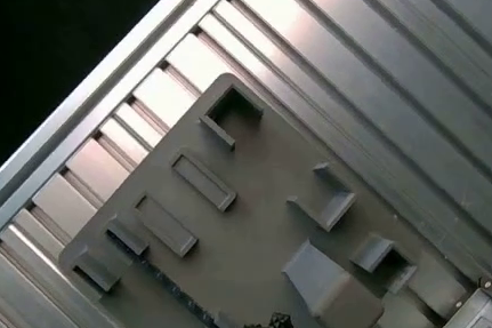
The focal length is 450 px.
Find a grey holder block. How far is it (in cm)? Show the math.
Position in the image: (340, 303)
Opposite edges: (310, 313), (349, 274)
Apparent size = √((349 − 310)² + (313 − 274)²) = 55 px
Actual size ≈ 2.8 cm
Distance from the camera = focal length × actual size / apparent size = 450 × 2.8 / 55 = 22.9 cm
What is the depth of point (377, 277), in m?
0.353
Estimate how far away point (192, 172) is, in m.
0.356
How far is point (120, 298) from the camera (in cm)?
35.9
